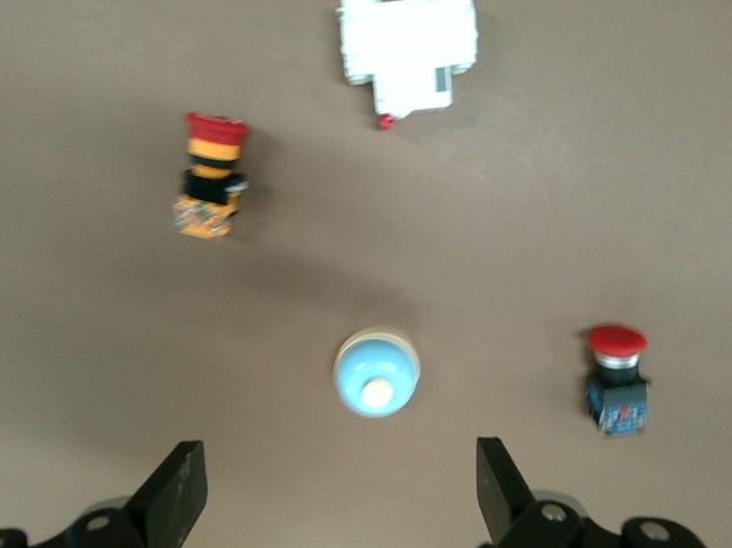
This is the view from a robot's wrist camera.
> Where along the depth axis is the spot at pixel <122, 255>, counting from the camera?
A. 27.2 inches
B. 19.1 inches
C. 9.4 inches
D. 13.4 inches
D
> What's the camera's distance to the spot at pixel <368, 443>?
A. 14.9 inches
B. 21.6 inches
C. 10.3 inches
A
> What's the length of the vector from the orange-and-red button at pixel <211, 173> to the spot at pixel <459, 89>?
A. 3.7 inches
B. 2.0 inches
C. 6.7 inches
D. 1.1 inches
C
